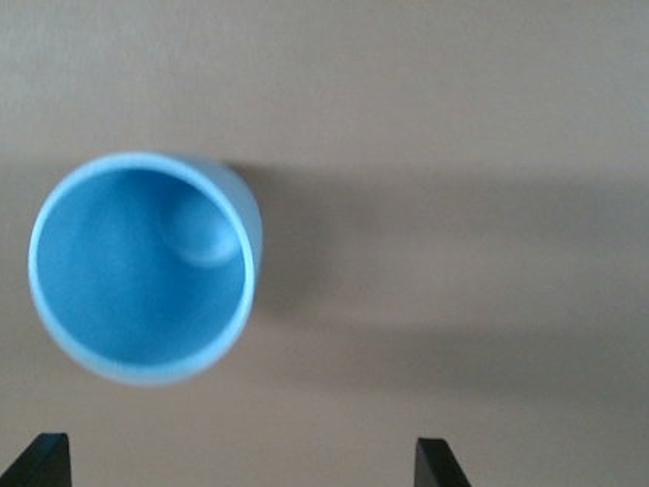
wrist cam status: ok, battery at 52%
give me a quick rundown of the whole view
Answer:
A blue cup stands open end up on a plain greyish-beige surface, with soft shadows stretching to the right. Two dark gripper tips poke in at the bottom edge. Nothing else is on the surface.
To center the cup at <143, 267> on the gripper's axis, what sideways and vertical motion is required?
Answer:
55 mm to the left, 31 mm up
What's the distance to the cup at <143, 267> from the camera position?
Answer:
277 mm
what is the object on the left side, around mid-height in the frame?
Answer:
It's a blue cup, seen from above with its inside visible.
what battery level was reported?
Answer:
The battery was reported at 52%.
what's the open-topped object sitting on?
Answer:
It's sitting on a plain greyish-beige surface.
